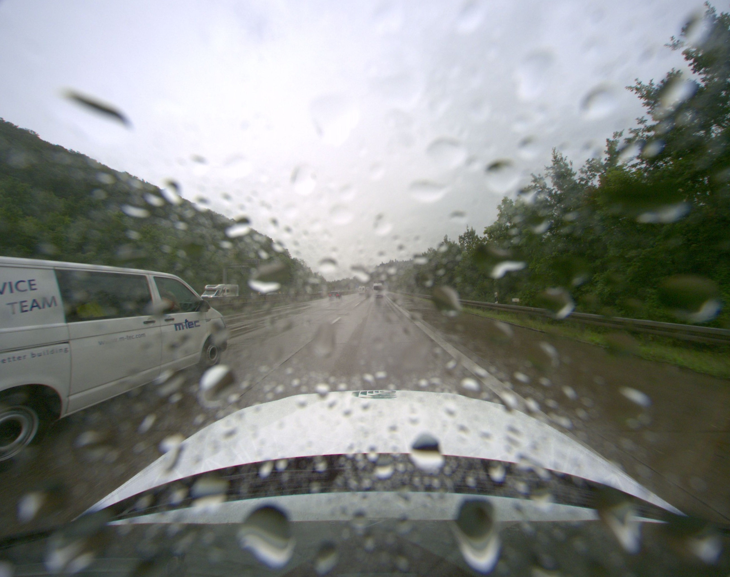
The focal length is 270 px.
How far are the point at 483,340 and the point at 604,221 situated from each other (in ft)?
31.1

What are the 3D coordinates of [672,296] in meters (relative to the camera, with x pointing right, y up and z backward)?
(10.19, -0.33, -9.21)

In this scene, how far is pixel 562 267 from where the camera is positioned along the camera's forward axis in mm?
18422

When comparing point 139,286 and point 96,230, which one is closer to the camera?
point 139,286

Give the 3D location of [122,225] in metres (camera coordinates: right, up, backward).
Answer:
(-37.52, 9.19, -41.34)

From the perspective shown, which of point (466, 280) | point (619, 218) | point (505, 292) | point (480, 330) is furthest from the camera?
point (466, 280)

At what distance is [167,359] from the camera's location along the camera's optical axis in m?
4.07

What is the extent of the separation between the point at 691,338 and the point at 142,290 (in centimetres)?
969

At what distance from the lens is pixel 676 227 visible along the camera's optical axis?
9483 millimetres

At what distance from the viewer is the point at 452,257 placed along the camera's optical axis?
36470mm

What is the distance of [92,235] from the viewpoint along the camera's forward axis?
37740 millimetres

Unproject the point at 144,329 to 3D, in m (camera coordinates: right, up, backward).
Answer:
(-3.15, -0.58, -3.81)

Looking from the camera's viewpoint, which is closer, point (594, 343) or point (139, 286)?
point (139, 286)

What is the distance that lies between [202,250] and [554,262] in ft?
217

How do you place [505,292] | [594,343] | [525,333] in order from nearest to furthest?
1. [594,343]
2. [525,333]
3. [505,292]

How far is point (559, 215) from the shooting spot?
1736 cm

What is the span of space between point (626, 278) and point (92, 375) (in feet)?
52.9

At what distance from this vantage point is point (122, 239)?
40903mm

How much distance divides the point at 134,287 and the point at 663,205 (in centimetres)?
1611

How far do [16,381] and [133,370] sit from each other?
126cm

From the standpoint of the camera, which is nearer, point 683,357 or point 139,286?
point 139,286

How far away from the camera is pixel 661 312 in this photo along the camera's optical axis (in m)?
8.75

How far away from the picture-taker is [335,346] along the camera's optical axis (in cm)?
737
